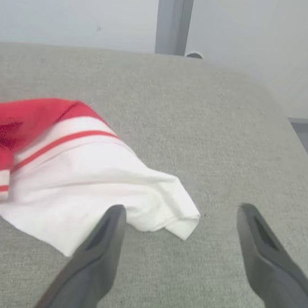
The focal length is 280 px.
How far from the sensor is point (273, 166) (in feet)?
0.870

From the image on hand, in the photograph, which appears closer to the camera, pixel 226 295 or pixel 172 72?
pixel 226 295

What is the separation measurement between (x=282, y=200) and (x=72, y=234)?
177 mm

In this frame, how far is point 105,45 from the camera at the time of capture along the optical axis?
0.537m

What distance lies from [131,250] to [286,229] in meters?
0.129

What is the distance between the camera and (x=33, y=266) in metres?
0.172

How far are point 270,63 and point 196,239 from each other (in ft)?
1.959

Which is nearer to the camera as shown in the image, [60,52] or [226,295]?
[226,295]

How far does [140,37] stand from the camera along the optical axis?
21.03 inches

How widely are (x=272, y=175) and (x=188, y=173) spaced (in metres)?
0.085

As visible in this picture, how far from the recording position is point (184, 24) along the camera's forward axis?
1.843 ft

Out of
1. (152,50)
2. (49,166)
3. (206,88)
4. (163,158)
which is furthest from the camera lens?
(152,50)

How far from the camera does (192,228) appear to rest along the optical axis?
0.641ft

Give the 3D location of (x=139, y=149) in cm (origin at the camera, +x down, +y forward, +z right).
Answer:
(-0.4, 24.9, -1.2)

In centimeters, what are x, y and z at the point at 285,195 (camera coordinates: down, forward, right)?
(3.8, 24.3, 12.1)

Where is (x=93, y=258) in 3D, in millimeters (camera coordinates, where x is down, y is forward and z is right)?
(30, 79, -17)

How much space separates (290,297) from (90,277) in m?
0.052

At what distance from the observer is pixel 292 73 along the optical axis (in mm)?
686

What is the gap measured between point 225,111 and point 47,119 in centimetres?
20.4

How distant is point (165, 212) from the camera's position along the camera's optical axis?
19.3cm

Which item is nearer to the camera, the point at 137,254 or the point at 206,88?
the point at 137,254

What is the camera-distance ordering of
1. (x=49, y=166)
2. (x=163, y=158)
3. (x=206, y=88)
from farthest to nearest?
(x=206, y=88), (x=163, y=158), (x=49, y=166)

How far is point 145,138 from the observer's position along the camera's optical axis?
25.9cm
